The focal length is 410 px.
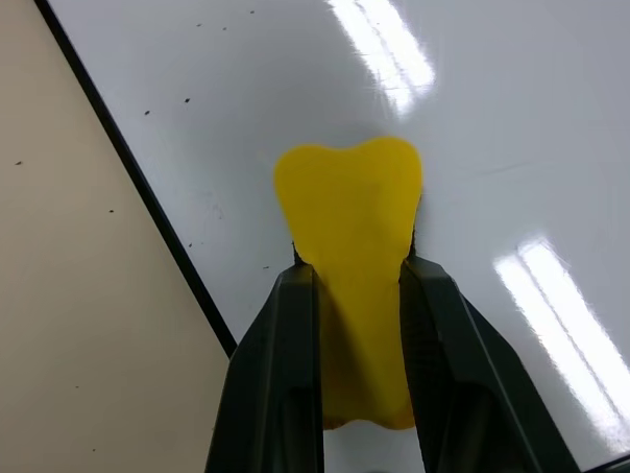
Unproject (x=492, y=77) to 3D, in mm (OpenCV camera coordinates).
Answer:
(50, -44, 114)

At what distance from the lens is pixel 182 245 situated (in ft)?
0.43

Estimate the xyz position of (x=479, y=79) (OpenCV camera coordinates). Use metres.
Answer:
(0.046, -0.044, 0.115)

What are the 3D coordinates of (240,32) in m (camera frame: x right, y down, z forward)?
(-0.022, -0.061, 0.123)

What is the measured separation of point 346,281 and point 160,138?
0.08 metres

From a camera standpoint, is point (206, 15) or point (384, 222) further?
point (206, 15)

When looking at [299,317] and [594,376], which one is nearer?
[299,317]

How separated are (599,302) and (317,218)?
85 millimetres

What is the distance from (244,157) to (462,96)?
0.215 ft

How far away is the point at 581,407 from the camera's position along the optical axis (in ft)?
0.38

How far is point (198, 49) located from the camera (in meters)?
0.12

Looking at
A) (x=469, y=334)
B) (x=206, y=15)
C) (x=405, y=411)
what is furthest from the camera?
(x=206, y=15)

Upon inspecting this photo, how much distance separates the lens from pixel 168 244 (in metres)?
0.13

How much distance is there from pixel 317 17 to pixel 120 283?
0.10 meters

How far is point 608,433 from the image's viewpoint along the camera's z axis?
0.373 ft

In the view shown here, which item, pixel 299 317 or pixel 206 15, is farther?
pixel 206 15

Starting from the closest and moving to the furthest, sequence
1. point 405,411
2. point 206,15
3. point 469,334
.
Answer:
point 469,334, point 405,411, point 206,15

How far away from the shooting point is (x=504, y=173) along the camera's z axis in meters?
0.12

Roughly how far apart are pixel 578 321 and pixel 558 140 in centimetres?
5.1

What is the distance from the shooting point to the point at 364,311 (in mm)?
92

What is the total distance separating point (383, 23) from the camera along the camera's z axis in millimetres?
118

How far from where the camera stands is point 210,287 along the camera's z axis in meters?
0.13

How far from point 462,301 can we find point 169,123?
101 millimetres
